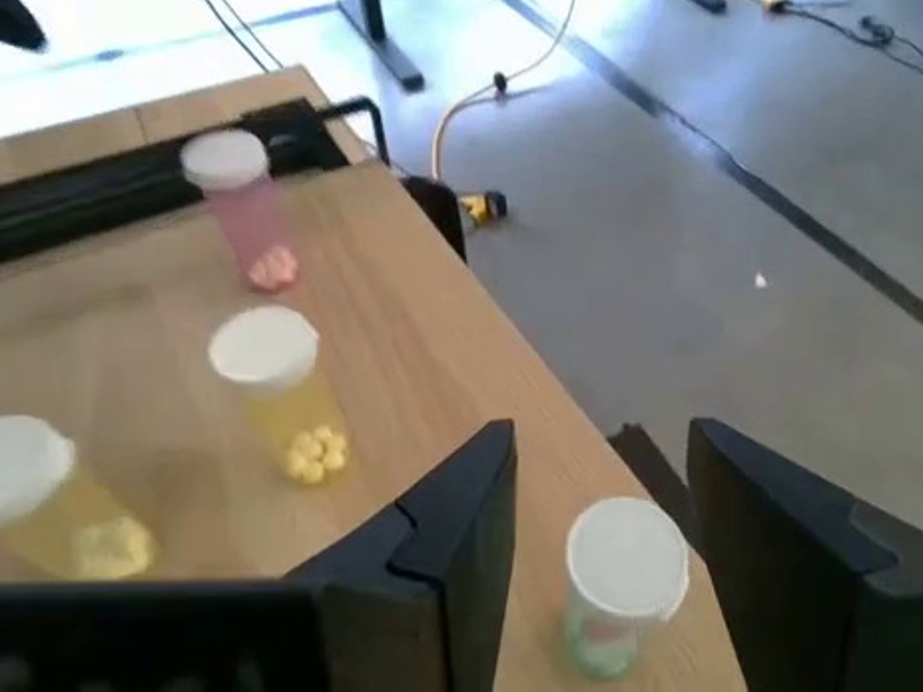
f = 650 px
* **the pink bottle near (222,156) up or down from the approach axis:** Up.
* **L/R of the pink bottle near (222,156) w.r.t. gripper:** Left.
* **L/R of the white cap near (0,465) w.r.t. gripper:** Left.
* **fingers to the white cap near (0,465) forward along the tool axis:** 1.2 inches.
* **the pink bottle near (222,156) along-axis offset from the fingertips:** 5.3 inches.
